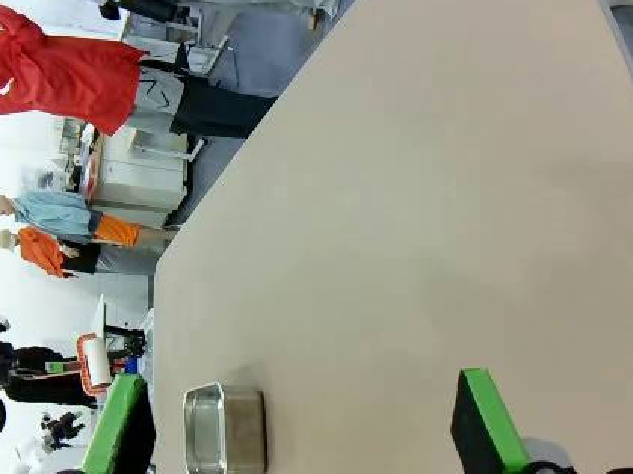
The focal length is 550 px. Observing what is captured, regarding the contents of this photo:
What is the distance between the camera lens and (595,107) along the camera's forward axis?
275 mm

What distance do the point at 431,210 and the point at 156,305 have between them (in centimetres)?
97.4

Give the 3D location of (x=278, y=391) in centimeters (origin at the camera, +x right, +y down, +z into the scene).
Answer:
(-4.3, 17.6, 60.2)

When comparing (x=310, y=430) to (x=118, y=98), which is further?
(x=118, y=98)

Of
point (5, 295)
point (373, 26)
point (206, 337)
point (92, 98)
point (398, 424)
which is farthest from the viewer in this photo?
point (5, 295)

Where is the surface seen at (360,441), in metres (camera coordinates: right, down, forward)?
(0.038, 0.176, 0.445)

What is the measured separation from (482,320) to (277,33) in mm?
3076

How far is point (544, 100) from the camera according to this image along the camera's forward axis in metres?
0.311

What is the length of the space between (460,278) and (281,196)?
0.326 metres

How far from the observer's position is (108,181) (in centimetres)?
431.5

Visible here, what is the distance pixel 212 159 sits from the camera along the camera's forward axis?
14.502 ft

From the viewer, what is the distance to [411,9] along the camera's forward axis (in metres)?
0.447

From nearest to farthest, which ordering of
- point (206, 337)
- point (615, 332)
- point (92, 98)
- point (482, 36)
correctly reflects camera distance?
point (615, 332)
point (482, 36)
point (206, 337)
point (92, 98)

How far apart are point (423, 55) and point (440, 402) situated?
273 millimetres

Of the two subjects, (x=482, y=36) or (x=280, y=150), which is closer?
(x=482, y=36)

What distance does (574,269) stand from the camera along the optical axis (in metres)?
0.280

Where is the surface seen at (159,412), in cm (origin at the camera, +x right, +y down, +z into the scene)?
(-34.9, 39.1, 113.5)

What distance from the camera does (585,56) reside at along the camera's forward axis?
0.925 feet

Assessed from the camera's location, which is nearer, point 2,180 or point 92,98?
point 92,98

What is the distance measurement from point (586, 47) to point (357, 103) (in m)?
0.262

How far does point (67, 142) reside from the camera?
14.724 feet

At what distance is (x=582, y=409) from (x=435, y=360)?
129 mm

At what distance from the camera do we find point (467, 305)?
1.164 feet
